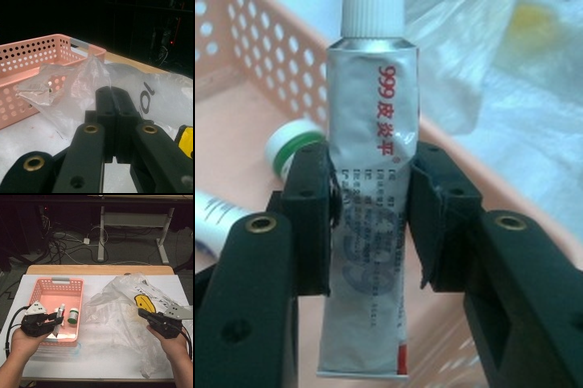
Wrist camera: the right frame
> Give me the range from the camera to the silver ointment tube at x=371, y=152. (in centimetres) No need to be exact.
9 cm
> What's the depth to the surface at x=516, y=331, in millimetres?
61 mm
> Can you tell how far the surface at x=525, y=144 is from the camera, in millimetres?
284 mm
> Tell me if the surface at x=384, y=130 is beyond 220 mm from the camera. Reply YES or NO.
NO
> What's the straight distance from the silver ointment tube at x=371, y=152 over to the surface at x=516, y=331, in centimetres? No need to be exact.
5 cm
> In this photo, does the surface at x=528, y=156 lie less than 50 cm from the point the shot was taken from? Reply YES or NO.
YES
